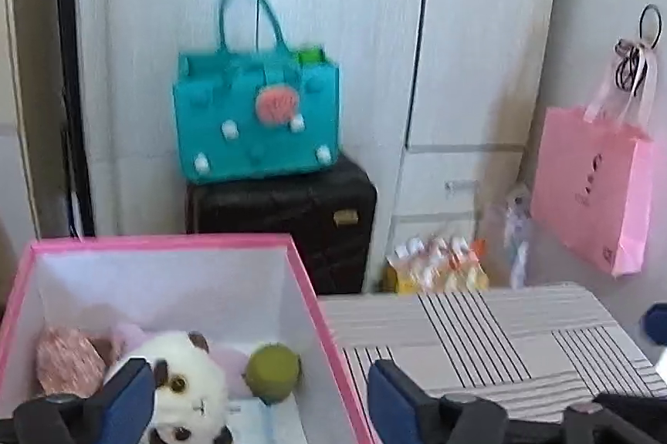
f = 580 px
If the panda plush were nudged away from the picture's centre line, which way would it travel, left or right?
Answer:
Left
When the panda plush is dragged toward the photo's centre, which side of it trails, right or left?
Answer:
Left
